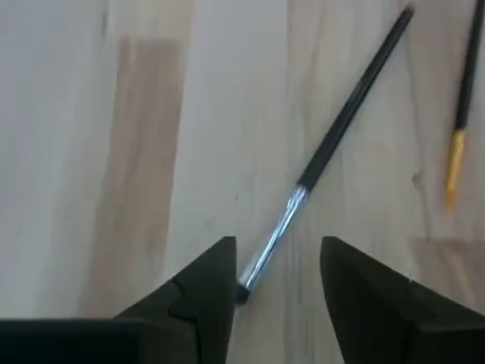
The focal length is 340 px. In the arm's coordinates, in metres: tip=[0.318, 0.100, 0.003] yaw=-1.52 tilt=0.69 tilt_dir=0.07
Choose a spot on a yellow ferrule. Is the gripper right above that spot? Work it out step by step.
Yellow ferrule: pixel (456, 156)
Where the gripper would land: (283, 260)
Error right in the picture ≈ 0.073 m
Error up in the picture ≈ 0.042 m
Picture right, in the arm's axes = (cos(yaw), sin(yaw)) = (cos(-1.52), sin(-1.52)) = (0.051, -0.999)
Picture up, in the arm's axes = (-sin(yaw), cos(yaw)) = (0.999, 0.051)
Move = error right × picture right + error up × picture up = 0.073 × (0.051, -0.999) + 0.042 × (0.999, 0.051) = (0.046, -0.071) m
New position = tip + move = (0.318, 0.100) + (0.046, -0.071) = (0.364, 0.029) m
Distance to move = √(0.046² + (-0.071)²) = 0.085 m
Lined up (within 0.02 m)? 0.085 ≥ 0.02, so no
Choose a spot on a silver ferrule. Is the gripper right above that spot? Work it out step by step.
Silver ferrule: pixel (278, 230)
Where the gripper would land: (283, 260)
Error right in the picture ≈ -0.001 m
Error up in the picture ≈ 0.011 m
Picture right, in the arm's axes = (cos(yaw), sin(yaw)) = (cos(-1.52), sin(-1.52)) = (0.051, -0.999)
Picture up, in the arm's axes = (-sin(yaw), cos(yaw)) = (0.999, 0.051)
Move = error right × picture right + error up × picture up = -0.001 × (0.051, -0.999) + 0.011 × (0.999, 0.051) = (0.011, 0.002) m
New position = tip + move = (0.318, 0.100) + (0.011, 0.002) = (0.329, 0.102) m
Distance to move = √(0.011² + 0.002²) = 0.011 m
Lined up (within 0.02 m)? 0.011 < 0.02, so yes
